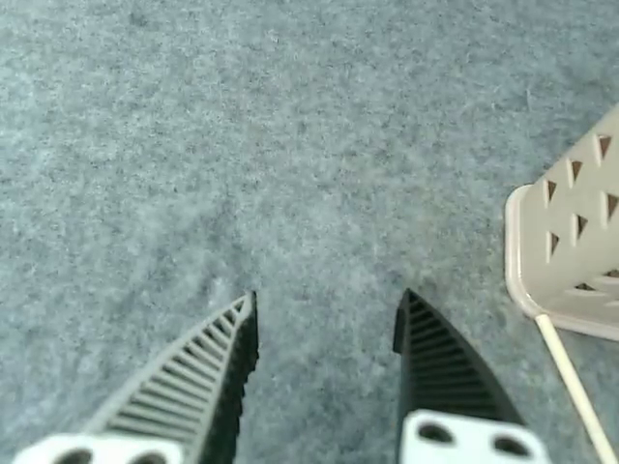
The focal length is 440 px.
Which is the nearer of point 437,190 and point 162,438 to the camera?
point 162,438

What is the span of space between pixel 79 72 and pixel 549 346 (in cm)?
25.8

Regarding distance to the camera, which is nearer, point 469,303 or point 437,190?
point 469,303

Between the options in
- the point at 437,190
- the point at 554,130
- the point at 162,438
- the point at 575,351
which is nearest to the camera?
the point at 162,438

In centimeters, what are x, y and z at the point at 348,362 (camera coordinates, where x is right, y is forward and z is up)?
(1.6, 17.3, -5.1)

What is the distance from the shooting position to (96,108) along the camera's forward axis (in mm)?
216

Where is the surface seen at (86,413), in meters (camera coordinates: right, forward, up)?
(-0.079, 0.157, -0.064)

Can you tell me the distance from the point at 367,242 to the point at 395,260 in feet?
0.049

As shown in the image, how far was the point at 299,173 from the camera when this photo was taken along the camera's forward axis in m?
0.211

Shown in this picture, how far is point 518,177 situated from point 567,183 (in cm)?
4.9

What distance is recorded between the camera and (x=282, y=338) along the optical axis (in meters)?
0.175

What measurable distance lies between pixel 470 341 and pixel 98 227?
6.50 inches

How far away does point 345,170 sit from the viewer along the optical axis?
0.214 meters

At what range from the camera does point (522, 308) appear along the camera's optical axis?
7.49 inches

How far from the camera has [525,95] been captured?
252 millimetres

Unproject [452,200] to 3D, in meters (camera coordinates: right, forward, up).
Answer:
(0.070, 0.213, 0.016)

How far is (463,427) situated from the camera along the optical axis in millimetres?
74

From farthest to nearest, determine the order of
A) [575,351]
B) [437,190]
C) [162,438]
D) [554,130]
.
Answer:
1. [554,130]
2. [437,190]
3. [575,351]
4. [162,438]

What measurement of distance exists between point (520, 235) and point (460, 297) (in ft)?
0.135

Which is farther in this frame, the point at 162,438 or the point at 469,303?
the point at 469,303

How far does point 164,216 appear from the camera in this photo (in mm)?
194

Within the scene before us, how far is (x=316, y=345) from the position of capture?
0.574 feet

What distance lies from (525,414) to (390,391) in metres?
0.054
